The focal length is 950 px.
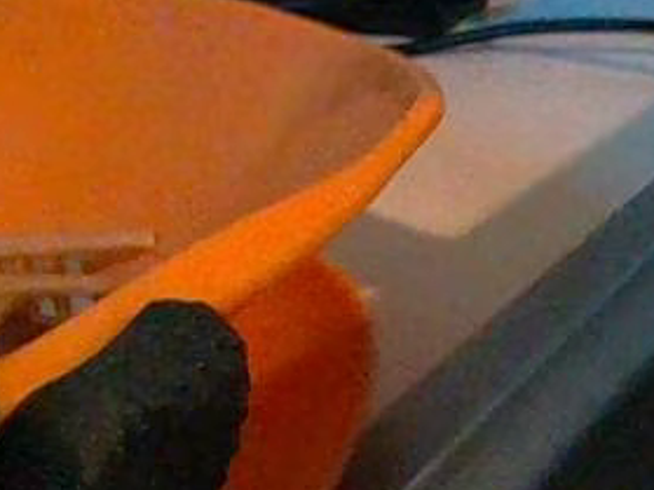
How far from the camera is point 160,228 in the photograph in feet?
0.713

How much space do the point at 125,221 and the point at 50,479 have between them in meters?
0.157

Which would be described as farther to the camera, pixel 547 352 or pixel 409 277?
pixel 409 277

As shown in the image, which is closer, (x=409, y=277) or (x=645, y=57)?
(x=409, y=277)

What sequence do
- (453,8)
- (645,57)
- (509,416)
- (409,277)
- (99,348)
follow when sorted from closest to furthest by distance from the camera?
1. (99,348)
2. (509,416)
3. (409,277)
4. (645,57)
5. (453,8)

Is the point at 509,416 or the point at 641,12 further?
the point at 641,12

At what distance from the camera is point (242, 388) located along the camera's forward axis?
0.103 m

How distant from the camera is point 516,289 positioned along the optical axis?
228 mm

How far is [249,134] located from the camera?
0.209 m

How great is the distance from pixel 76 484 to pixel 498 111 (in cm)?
28.4

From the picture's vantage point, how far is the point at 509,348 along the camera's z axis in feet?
0.681

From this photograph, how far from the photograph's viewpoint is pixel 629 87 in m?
0.336

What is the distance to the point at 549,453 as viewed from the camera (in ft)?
0.593

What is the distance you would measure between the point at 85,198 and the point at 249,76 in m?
0.051

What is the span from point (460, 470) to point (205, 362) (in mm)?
96

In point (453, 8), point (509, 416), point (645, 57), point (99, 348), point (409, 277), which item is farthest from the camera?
point (453, 8)

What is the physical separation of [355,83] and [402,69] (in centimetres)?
1.9

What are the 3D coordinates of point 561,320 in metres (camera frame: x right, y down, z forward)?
(0.055, 0.018, 0.216)

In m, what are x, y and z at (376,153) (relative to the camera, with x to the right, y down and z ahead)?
(0.007, -0.013, 0.137)

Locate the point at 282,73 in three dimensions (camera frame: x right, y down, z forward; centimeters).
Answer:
(-0.9, -3.6, 20.6)

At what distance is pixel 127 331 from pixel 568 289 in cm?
15.2

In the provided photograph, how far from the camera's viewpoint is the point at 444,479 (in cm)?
17.5

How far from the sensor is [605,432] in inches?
7.63
